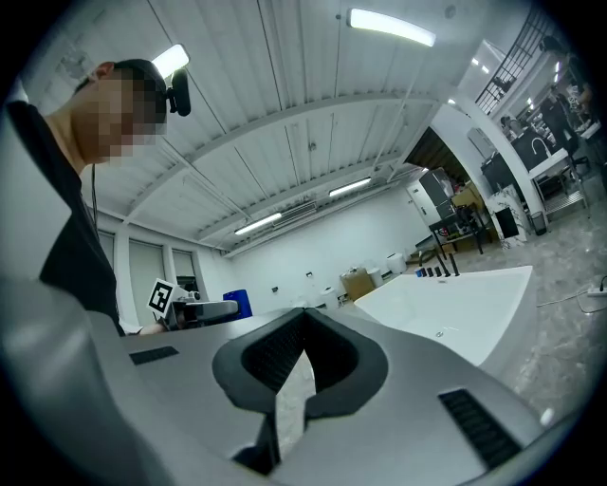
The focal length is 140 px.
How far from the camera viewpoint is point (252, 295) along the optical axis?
13.675ft

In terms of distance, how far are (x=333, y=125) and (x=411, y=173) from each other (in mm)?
3927

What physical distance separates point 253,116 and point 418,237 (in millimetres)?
5522

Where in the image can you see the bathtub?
(456, 305)

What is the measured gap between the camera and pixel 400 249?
13.565 feet

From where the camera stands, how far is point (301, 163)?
244.7 centimetres

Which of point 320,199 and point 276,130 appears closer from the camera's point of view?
point 276,130

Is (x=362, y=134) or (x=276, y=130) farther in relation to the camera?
(x=362, y=134)

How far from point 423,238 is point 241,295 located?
5.776 m

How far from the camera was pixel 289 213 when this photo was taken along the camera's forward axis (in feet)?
12.299

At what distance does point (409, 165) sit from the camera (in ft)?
12.405

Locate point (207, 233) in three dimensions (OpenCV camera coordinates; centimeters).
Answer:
(-228.0, -11.3, 296.8)

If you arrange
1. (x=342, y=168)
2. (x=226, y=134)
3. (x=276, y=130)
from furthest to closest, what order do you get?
(x=342, y=168) → (x=276, y=130) → (x=226, y=134)

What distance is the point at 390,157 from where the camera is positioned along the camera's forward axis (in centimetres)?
303.7

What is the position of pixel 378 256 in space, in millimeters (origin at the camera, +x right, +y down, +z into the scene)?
(2311, 560, 4150)

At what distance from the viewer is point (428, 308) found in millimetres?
1094

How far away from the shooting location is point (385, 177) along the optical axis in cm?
400.1

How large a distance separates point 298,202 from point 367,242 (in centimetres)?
245.4
